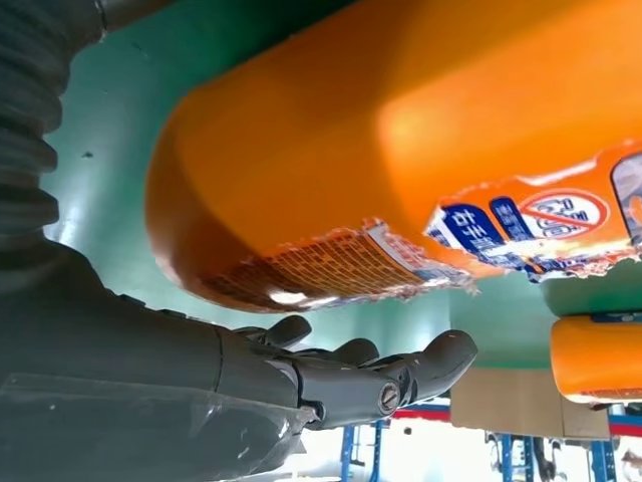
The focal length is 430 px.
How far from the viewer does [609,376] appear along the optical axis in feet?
1.112

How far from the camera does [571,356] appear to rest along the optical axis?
0.358m

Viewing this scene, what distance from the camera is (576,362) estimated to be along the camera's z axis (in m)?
0.355

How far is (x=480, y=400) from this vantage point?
0.736 metres

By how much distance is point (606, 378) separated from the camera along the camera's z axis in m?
0.341

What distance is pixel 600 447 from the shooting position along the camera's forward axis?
219.1 centimetres
